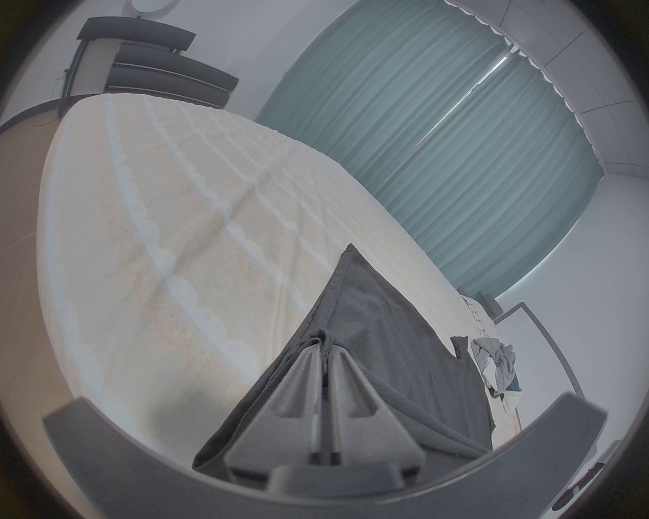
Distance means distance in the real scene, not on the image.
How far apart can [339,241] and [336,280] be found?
107 mm

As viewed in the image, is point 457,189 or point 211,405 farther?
point 457,189

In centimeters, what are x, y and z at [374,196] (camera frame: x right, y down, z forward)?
(47.3, -58.8, 153.1)

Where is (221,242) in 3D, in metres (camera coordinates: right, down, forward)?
(-0.089, -0.015, 0.141)

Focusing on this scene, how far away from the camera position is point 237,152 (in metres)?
0.268

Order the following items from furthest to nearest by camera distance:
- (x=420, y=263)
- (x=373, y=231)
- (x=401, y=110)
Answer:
(x=401, y=110) > (x=420, y=263) > (x=373, y=231)

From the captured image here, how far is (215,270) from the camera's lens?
122 millimetres

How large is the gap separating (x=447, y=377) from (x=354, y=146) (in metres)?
1.755

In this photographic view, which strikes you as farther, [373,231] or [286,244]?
[373,231]

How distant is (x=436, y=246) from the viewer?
1.460 m

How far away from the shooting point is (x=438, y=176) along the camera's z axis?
4.141 feet

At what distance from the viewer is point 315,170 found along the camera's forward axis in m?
0.543

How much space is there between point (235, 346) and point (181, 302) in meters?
0.045

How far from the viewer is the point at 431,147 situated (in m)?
1.199

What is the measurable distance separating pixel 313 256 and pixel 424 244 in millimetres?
1599

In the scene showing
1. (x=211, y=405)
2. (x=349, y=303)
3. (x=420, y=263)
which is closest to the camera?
(x=211, y=405)

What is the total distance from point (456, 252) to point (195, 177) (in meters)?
1.867

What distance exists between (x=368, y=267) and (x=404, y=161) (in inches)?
59.55

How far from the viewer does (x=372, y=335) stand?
17.6cm

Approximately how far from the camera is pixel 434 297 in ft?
1.714

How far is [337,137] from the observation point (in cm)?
147.1

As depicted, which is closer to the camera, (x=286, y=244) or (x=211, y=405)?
(x=211, y=405)

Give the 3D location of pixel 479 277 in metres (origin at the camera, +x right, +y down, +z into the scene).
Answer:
(1.548, 0.179, 1.386)
